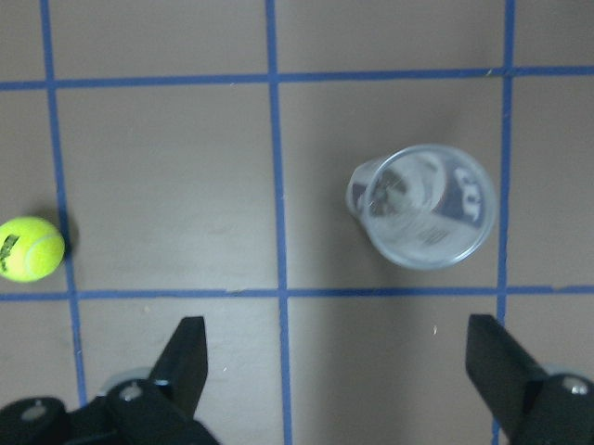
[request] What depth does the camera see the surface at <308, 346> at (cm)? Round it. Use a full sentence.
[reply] Seen from the camera, the surface at <308, 346> lies at a depth of 49 cm.
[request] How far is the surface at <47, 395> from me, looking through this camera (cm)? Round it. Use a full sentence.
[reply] From the look of it, the surface at <47, 395> is 51 cm from the camera.
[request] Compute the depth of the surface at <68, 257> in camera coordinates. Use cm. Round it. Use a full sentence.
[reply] From the lens, the surface at <68, 257> is about 48 cm away.
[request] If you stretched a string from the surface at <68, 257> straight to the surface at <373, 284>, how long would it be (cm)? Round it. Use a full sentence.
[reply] The straight-line distance between the surface at <68, 257> and the surface at <373, 284> is 34 cm.
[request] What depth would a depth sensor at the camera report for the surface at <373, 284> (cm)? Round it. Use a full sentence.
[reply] The distance between the lens and the surface at <373, 284> is 48 cm.
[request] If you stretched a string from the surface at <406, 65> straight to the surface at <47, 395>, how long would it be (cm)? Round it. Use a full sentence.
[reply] Going straight from the surface at <406, 65> to the surface at <47, 395> covers 55 cm.
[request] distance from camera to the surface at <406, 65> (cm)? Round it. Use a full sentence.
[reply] From the viewpoint of this photo, the surface at <406, 65> is 45 cm away.
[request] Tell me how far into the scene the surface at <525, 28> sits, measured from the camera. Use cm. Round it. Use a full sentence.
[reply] The distance between the camera and the surface at <525, 28> comes out to 44 cm.
